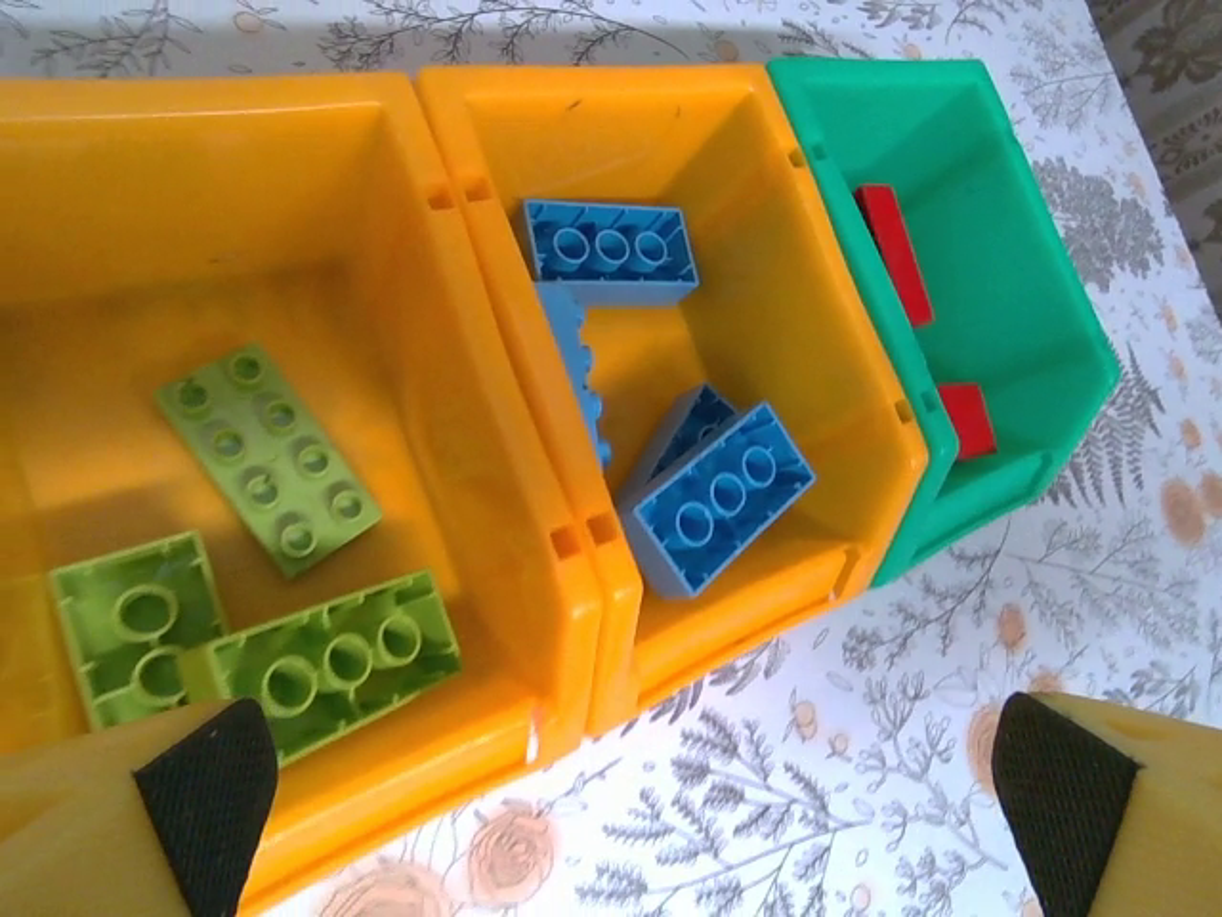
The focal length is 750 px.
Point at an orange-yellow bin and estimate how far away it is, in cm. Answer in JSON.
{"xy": [774, 325], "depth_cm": 25.7}
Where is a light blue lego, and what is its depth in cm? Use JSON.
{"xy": [566, 316], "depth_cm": 23.7}
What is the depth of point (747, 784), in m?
0.265
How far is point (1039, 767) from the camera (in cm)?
8.5
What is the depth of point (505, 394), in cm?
17.5
